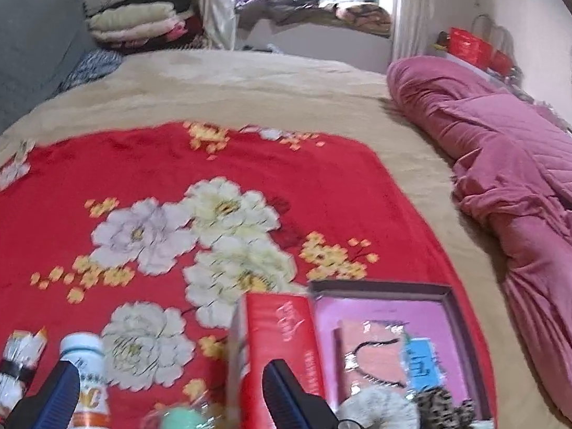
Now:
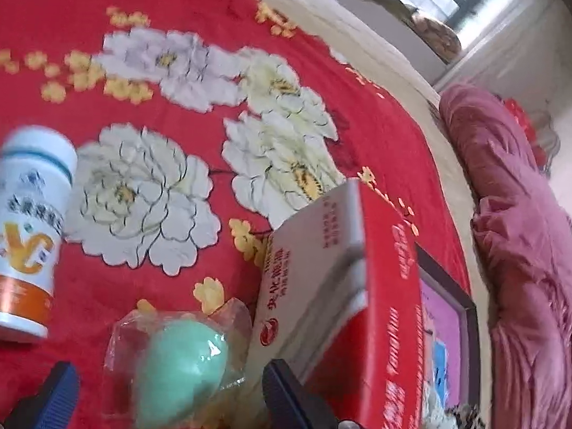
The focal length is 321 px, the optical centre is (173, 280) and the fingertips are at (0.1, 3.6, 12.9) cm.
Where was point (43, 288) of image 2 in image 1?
[102, 412]
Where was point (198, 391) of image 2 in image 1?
out of view
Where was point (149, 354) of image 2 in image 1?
out of view
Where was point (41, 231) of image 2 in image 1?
[93, 387]
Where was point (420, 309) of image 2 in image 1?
[315, 351]
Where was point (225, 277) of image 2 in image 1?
[202, 375]
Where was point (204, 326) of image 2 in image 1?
[194, 407]
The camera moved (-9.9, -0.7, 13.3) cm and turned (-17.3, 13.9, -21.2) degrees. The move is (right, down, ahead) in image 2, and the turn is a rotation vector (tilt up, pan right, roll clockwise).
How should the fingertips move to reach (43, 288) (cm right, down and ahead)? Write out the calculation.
Match in image 1: (102, 412)
Lens distortion: too large to triangulate
Depth by eye ~ 13.6 cm
Right of the camera ~ -5.9 cm
Down from the camera ~ 0.4 cm
From the fingertips = (right, down, depth) - fingertips = (-5.9, 0.4, 13.6) - (0.1, 3.6, 12.9) = (-6.0, -3.2, 0.7) cm
If I closed now, would that point be between the fingertips? no
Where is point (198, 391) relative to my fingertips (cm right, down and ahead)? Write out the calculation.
Match in image 1: out of view, so can't triangulate
Depth by eye ~ 13.7 cm
Right of the camera ~ 1.1 cm
Down from the camera ~ 5.0 cm
From the fingertips = (right, down, depth) - fingertips = (1.1, 5.0, 13.7) - (0.1, 3.6, 12.9) = (1.0, 1.4, 0.8) cm
If I closed now, would that point be between the fingertips? maybe
